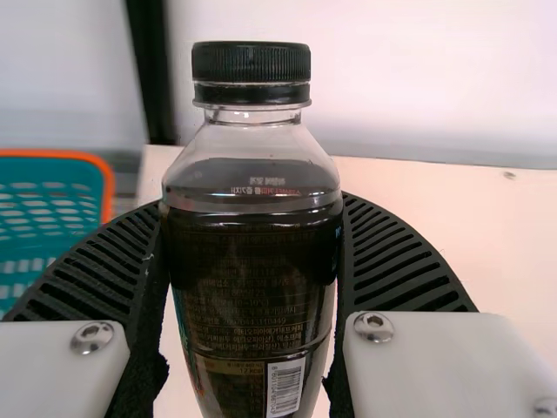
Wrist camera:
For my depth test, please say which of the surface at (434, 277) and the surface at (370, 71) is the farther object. surface at (370, 71)
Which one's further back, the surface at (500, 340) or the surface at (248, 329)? surface at (248, 329)
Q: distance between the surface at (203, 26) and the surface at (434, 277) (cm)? 39.9
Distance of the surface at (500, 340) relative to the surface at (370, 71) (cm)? 45.6
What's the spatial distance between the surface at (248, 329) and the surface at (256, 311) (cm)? 0.7
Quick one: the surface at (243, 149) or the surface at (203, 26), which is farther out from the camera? surface at (203, 26)
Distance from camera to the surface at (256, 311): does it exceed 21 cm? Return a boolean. False
